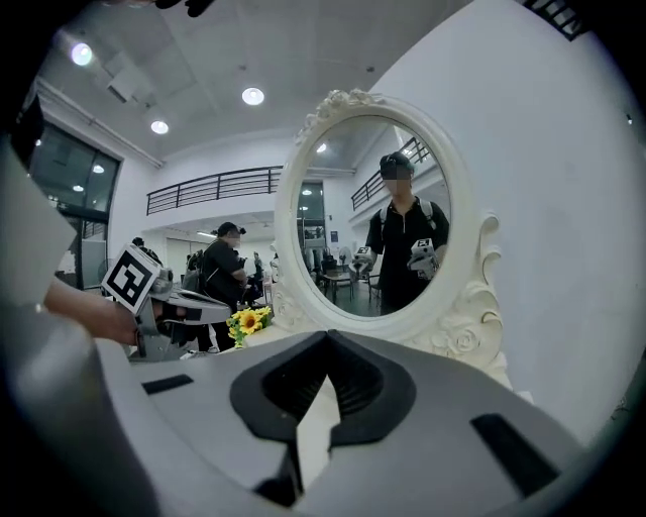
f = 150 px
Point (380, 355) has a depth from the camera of 0.07 meters.
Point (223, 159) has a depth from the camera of 3.54 meters.
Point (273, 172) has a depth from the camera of 3.81 meters.
